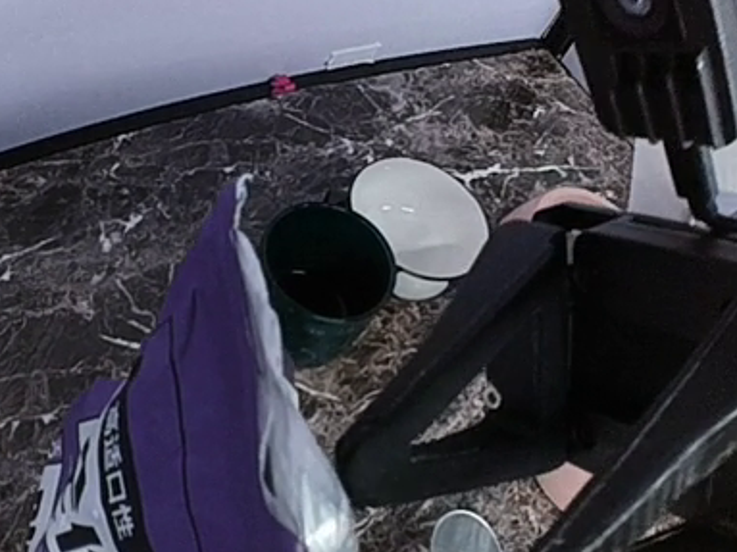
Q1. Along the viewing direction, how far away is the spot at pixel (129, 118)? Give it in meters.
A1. 0.531 m

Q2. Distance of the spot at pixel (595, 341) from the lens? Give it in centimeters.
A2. 15.9 cm

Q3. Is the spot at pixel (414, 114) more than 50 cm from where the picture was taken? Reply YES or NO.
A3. YES

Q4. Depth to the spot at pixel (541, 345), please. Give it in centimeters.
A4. 15.6 cm

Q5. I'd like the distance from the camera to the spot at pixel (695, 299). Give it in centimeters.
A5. 13.3 cm

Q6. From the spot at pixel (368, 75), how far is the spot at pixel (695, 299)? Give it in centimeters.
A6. 57.1 cm

